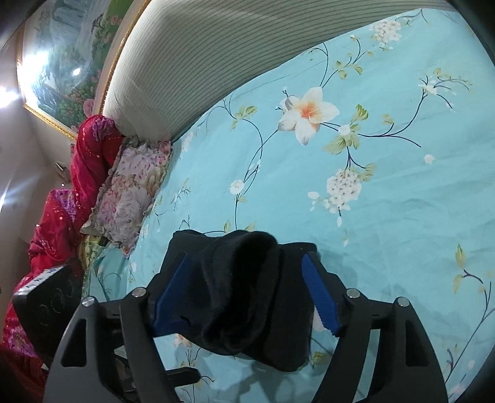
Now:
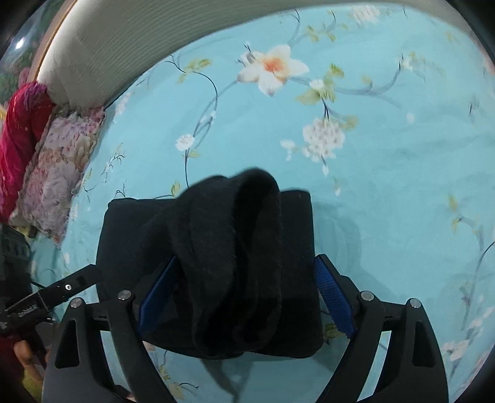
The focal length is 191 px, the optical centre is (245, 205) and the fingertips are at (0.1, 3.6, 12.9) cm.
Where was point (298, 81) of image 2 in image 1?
[329, 126]
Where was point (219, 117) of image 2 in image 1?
[263, 165]
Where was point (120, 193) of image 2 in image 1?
[185, 223]
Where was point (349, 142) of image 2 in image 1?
[364, 193]
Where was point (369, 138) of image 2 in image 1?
[383, 188]
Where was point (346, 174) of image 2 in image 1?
[356, 226]
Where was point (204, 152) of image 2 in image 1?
[250, 198]
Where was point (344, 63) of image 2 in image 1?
[369, 100]
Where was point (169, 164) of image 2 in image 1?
[223, 205]
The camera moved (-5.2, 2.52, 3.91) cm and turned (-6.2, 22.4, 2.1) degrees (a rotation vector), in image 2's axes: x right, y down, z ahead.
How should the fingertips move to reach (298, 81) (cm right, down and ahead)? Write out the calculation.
Match in image 1: (329, 126)
Lens distortion: large, but it mostly cancels out here
Without the rotation = (329, 126) rotated by (6.2, -22.4, -2.1) degrees = (248, 107)
Parallax in x = 248 − 298 = -50 px
Pixels from centre = 248 − 245 = 3 px
Depth = (focal length × move right − pixels from centre × move ahead) ÷ parallax = (191 × (-5.2) − 3 × 3.91) ÷ (-50) = (-993.2 − 11.73) ÷ (-50) = -1004.93 ÷ (-50) = 20.1 cm
Right of the camera ≈ 6.8 cm
Down from the camera ≈ -16.0 cm
From the fingertips = (right, down, depth) − fingertips = (6.8, -16.0, 20.1) − (0.1, 3.6, 12.9) = (6.7, -19.6, 7.2) cm
Is that point where the fingertips would close? no
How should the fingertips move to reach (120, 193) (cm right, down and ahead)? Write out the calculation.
Match in image 1: (185, 223)
Lens distortion: too large to triangulate
Depth ≈ 27.2 cm
Right of the camera ≈ -21.2 cm
Down from the camera ≈ -2.1 cm
From the fingertips = (right, down, depth) − fingertips = (-21.2, -2.1, 27.2) − (0.1, 3.6, 12.9) = (-21.3, -5.7, 14.3) cm
Is that point where the fingertips would close? no
